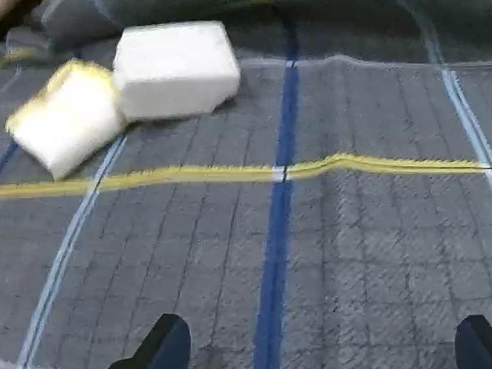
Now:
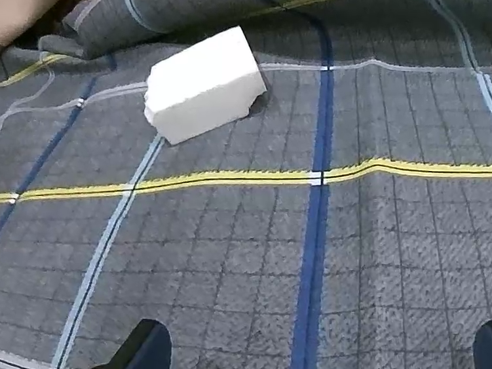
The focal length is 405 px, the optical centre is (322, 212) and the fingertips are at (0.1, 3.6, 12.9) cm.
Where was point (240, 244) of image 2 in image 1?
[203, 239]
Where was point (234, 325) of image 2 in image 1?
[198, 320]
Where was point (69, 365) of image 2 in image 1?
[35, 363]
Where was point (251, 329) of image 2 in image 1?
[214, 324]
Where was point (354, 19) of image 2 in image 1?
[321, 14]
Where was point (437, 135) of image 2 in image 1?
[402, 131]
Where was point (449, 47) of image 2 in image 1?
[415, 43]
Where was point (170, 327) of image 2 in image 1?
[135, 323]
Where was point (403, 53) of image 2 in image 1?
[370, 49]
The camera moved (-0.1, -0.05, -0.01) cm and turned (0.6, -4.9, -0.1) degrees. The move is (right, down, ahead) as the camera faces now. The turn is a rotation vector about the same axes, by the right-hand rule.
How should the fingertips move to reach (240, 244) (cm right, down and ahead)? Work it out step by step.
In image 1: (203, 239)
Lens distortion: small
With the camera's turn undone = (203, 239) rotated by (-0.6, 4.9, 0.1) degrees = (240, 242)
Parallax in y = 242 − 244 = -2 px, too small to triangulate
Depth ≈ 17.1 cm
Right of the camera = (x − centre x) × depth / focal length = (240 − 322) × 17.1 / 405 = -3.5 cm
Down from the camera = (y − centre y) × depth / focal length = (244 − 212) × 17.1 / 405 = 1.4 cm
Offset = (right, down, depth) − fingertips = (-3.5, 1.4, 17.1) − (0.1, 3.6, 12.9) = (-3.6, -2.2, 4.2) cm
If I closed now, would that point be between the fingertips? no
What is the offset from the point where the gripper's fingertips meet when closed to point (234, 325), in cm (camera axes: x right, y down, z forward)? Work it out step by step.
In image 1: (198, 320)
Lens distortion: small
With the camera's turn undone = (198, 320) rotated by (-0.6, 4.9, 0.1) degrees = (235, 322)
Parallax in y = 322 − 325 = -3 px, too small to triangulate
Depth ≈ 14.4 cm
Right of the camera ≈ -3.3 cm
Down from the camera ≈ 4.2 cm
Offset = (right, down, depth) − fingertips = (-3.3, 4.2, 14.4) − (0.1, 3.6, 12.9) = (-3.4, 0.6, 1.5) cm
If I closed now, would that point be between the fingertips? maybe
